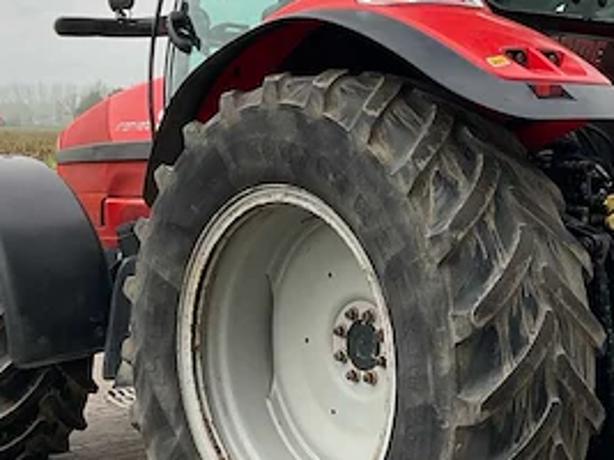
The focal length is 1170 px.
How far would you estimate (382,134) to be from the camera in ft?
9.14

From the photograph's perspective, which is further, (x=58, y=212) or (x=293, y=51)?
(x=58, y=212)

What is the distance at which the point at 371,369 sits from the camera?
3.27m

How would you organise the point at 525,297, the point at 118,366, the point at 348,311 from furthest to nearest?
1. the point at 118,366
2. the point at 348,311
3. the point at 525,297

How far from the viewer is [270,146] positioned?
10.0ft

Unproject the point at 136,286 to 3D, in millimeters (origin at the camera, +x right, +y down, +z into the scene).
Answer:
(-492, 163, 3510)

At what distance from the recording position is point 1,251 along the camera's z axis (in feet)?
14.4

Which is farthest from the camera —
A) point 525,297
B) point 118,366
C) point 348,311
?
point 118,366

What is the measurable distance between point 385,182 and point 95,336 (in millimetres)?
2015

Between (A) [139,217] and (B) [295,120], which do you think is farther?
(A) [139,217]

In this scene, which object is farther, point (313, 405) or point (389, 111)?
point (313, 405)

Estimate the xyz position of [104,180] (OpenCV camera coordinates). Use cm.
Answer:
(-84, -21, 502)

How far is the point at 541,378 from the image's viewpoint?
2587mm

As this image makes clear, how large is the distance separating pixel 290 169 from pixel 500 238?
64cm

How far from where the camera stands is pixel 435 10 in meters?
2.93

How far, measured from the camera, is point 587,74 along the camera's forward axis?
8.96 feet

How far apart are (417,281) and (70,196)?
2.29 meters

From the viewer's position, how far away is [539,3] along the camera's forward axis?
11.2ft

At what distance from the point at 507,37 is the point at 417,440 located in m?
0.97

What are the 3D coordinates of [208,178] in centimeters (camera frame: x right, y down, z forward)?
(-27, -14, 328)

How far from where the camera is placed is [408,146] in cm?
274

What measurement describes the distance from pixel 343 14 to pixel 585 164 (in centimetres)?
78

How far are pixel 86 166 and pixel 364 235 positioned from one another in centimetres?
257
